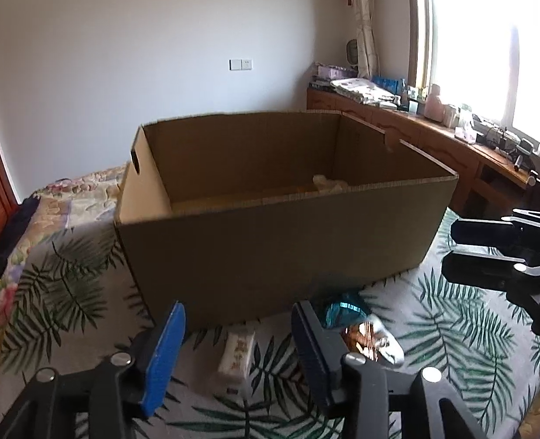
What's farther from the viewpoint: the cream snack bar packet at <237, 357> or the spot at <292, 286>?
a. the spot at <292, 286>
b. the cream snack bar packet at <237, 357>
a.
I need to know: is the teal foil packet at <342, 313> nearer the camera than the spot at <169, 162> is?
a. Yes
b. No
a.
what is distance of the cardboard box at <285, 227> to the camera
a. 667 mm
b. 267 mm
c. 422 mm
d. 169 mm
d.
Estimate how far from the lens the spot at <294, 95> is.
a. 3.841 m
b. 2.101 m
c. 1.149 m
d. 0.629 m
b.
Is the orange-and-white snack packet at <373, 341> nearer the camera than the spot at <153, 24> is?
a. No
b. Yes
b.
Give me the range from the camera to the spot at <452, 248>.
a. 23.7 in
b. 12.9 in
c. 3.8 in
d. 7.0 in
b.
